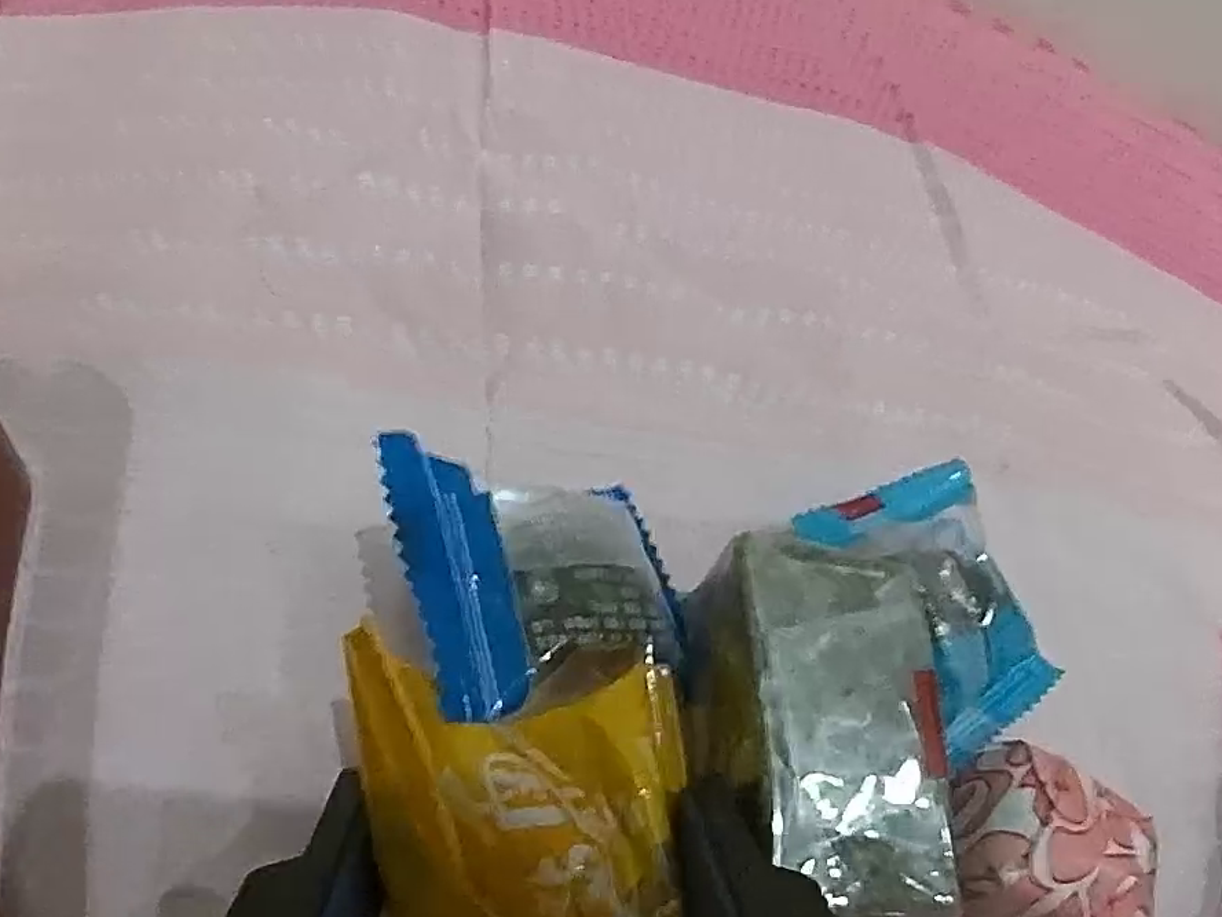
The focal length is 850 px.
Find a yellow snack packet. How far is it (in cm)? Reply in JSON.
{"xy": [520, 837], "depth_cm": 9.4}
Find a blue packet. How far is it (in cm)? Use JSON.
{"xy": [925, 515], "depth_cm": 14.8}
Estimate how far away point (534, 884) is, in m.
0.092
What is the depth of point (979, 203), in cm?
22.8
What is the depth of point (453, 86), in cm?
19.4
